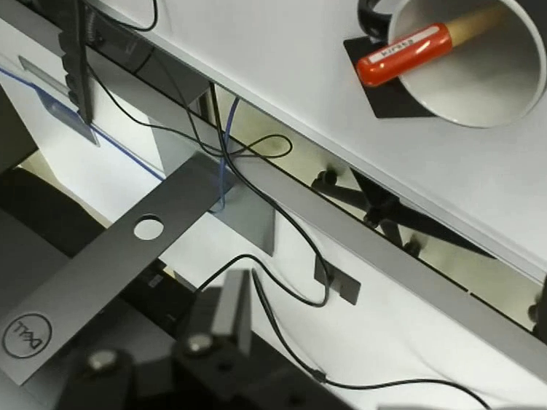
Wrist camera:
Prompt: Could you estimate how much farther the point at 46,151 is from the camera than the point at 92,336?
[A] 25.8 centimeters
[B] 55.8 centimeters
[C] 120.8 centimeters
[D] 261.4 centimeters
Response: [B] 55.8 centimeters

Prompt: Which is at a greater distance from the camera, the point at 10,402 or the point at 261,393?
[A] the point at 10,402
[B] the point at 261,393
Response: [A] the point at 10,402

Prompt: Could you estimate how far the point at 260,78 is from the camera?
[A] 54.0 centimeters
[B] 27.6 centimeters
Response: [A] 54.0 centimeters

Prompt: How far away does the point at 430,371 sit from the point where this was shot?
[A] 136.9 centimeters
[B] 75.5 centimeters
[C] 248.4 centimeters
Response: [B] 75.5 centimeters

Prompt: The point at 462,3 is how far from the camera?
[A] 68.1 centimeters
[B] 16.7 centimeters
[C] 26.7 centimeters
[D] 42.6 centimeters
Response: [C] 26.7 centimeters

